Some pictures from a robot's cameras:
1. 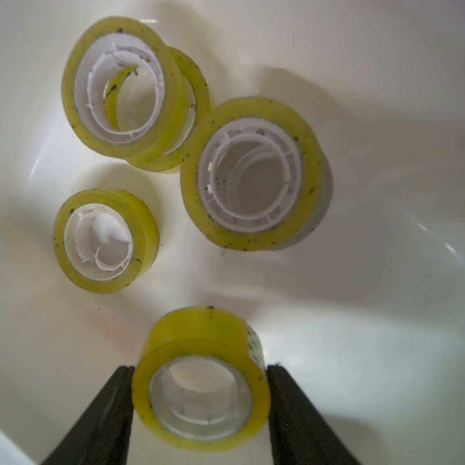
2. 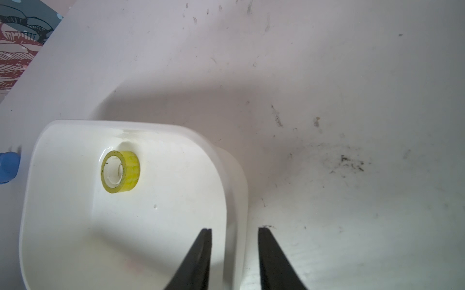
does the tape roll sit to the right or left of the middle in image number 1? Left.
